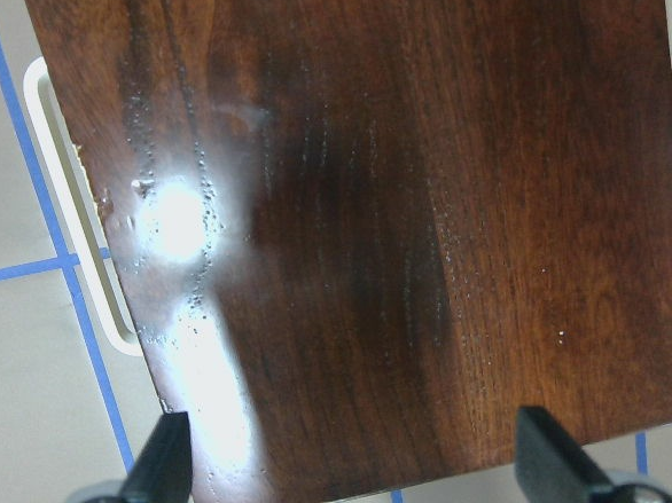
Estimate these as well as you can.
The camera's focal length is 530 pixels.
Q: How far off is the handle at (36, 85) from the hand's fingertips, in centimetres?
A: The handle at (36, 85) is 22.7 cm away.
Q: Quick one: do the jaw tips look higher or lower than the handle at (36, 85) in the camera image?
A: The jaw tips are lower in the camera image.
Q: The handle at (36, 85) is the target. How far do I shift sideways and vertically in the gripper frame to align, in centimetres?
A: It's 15.1 cm to the left and 11.8 cm up in the gripper's frame.
